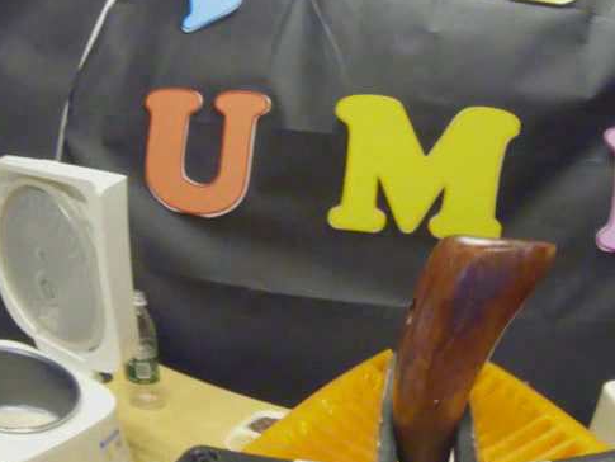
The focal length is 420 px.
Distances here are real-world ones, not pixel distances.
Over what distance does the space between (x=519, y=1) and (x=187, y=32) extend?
799 millimetres

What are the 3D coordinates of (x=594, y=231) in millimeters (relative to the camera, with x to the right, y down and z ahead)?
(569, 13, 678)

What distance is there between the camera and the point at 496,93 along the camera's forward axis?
70.2 centimetres

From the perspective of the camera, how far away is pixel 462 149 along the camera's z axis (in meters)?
0.740

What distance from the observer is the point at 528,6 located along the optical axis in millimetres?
660

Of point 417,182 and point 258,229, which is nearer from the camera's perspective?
point 417,182

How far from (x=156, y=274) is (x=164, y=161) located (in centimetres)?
29.2

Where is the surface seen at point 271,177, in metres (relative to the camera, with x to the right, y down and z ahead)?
(-0.077, -0.125, 0.850)

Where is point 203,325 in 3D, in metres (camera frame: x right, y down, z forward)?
(-0.249, 0.245, 0.905)

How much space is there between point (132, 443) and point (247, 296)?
46.2 cm

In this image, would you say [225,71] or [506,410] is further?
[225,71]

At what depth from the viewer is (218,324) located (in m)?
0.897

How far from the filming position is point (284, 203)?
2.797 ft

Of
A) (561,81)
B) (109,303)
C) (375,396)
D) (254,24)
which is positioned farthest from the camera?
(254,24)

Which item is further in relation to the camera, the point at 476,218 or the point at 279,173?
the point at 279,173

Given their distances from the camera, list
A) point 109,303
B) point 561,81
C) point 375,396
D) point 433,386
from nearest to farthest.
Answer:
point 433,386, point 375,396, point 109,303, point 561,81

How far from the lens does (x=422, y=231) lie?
0.786 meters

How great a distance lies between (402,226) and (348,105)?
0.297 m

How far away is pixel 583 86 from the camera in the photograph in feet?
2.103

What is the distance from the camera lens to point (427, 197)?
775 mm

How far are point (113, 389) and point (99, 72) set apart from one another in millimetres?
859

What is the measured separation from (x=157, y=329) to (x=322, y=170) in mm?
588

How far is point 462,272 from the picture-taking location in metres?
0.087
